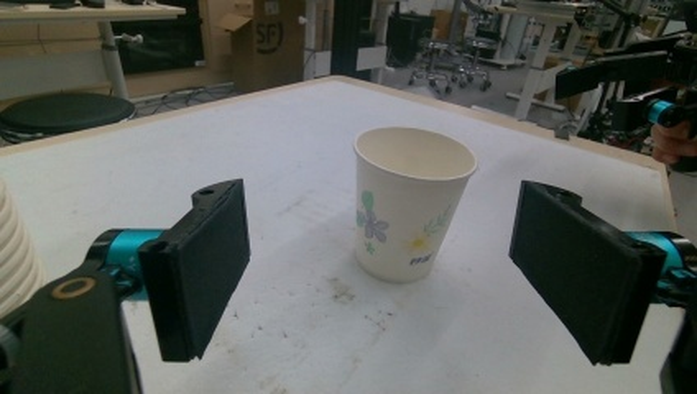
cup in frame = yes
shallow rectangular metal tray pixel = can't see any shallow rectangular metal tray
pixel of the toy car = can't see any toy car
